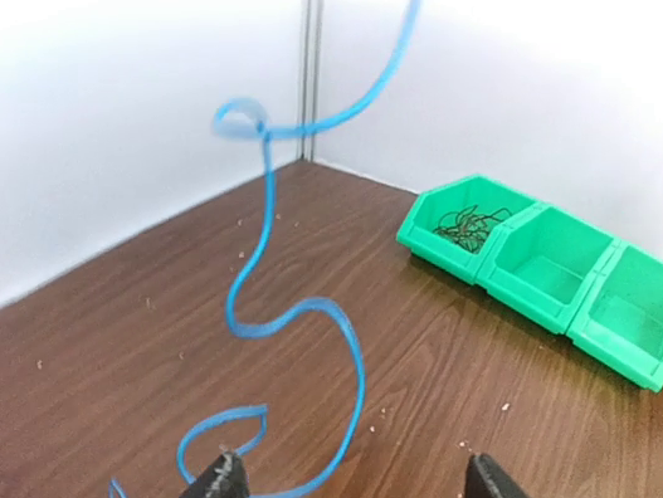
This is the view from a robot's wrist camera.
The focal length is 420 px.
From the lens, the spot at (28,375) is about 336 mm away.
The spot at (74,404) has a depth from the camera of 317 mm.
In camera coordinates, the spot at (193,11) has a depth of 542 mm.
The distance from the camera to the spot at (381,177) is 825 mm.
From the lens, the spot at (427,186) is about 774 mm away.
